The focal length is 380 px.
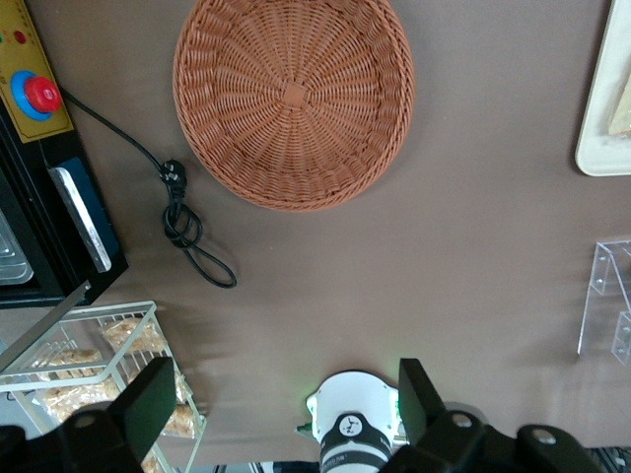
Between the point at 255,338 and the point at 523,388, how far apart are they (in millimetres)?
512

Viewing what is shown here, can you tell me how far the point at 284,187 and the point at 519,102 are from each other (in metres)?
0.33

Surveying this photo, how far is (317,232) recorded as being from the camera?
602mm

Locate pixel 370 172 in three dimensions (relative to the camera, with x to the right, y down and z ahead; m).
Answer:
(0.067, -0.089, 0.496)

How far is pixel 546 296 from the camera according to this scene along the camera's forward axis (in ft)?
2.05

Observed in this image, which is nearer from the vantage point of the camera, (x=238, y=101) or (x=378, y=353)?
(x=238, y=101)

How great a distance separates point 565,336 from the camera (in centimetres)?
65.8

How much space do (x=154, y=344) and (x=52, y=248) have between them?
24.8cm

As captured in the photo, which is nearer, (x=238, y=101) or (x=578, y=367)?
(x=238, y=101)

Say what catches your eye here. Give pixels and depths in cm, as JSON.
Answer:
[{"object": "reddish-brown wicker basket", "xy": [293, 98], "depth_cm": 50.5}, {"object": "tray", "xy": [601, 118], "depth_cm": 49.7}]

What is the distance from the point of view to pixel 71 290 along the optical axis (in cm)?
52.5

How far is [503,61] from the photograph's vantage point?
47.9 centimetres

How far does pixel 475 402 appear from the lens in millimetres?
742

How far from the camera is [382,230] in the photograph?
59.3 cm

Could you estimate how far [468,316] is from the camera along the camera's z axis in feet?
2.15

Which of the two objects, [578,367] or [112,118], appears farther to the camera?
[578,367]

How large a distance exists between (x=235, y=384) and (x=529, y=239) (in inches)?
23.58

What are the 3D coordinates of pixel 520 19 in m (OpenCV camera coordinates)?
(0.243, -0.268, 0.458)
